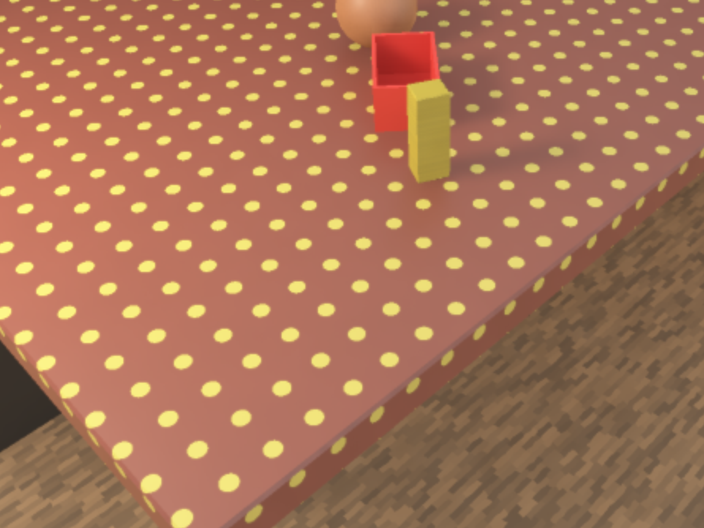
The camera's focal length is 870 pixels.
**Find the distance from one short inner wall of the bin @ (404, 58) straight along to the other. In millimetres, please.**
Around 72 mm.

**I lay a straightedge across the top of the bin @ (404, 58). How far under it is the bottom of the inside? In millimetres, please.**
Around 35 mm.

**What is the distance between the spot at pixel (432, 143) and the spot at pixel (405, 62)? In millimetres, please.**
Around 137 mm.

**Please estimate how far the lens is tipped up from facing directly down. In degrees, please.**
Around 46 deg.

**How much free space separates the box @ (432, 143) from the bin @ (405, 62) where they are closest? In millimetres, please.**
Around 38 mm.

